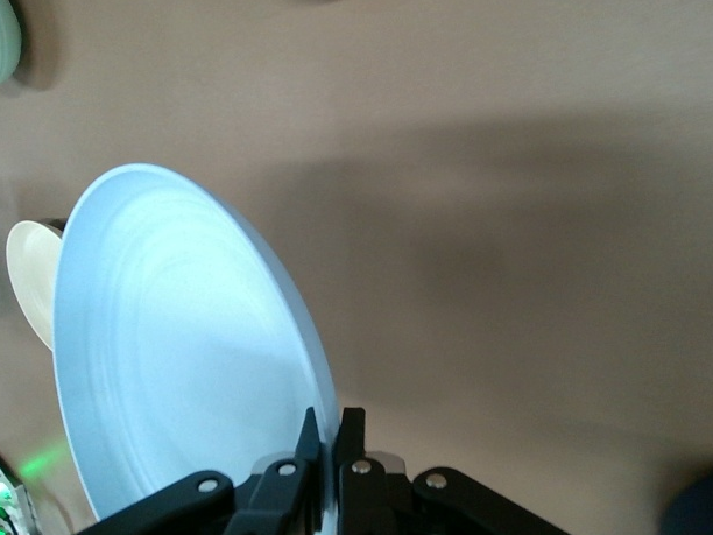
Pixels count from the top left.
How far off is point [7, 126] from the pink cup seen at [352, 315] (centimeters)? Not in frame
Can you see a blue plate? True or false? True
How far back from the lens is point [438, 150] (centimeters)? 30.7
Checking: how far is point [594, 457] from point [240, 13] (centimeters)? 41.9
